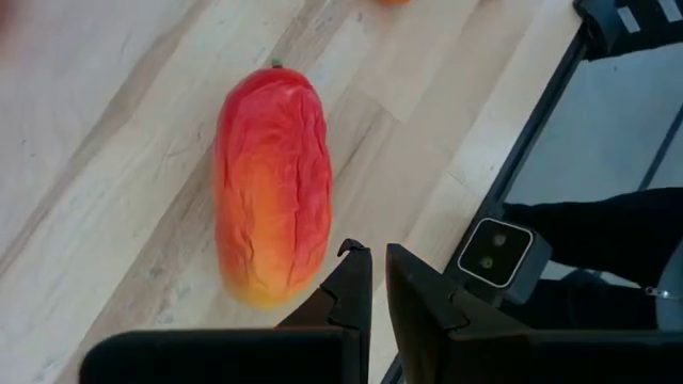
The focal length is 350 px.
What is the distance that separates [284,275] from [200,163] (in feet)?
0.25

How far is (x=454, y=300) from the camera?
69mm

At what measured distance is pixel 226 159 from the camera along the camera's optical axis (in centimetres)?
14.2

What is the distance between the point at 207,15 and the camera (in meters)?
0.17

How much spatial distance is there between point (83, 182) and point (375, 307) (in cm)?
18.2

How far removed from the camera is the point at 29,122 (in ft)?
0.49

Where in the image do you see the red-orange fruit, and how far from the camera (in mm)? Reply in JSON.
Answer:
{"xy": [273, 201], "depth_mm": 143}

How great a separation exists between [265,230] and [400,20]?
0.16 meters

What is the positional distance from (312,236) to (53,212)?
0.12 metres

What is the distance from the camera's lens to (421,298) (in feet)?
0.23

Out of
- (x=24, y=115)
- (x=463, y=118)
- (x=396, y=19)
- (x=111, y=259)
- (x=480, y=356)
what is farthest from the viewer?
(x=463, y=118)

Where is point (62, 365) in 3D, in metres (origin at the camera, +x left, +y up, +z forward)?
(0.138, -0.083, 0.167)

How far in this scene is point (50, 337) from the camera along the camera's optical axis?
16.3cm

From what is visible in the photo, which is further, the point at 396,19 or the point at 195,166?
the point at 396,19

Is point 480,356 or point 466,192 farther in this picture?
point 466,192

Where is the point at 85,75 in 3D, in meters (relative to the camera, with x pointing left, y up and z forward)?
(0.117, 0.055, 0.155)

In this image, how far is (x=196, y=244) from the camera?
184mm

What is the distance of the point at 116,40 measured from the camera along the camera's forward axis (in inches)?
6.21
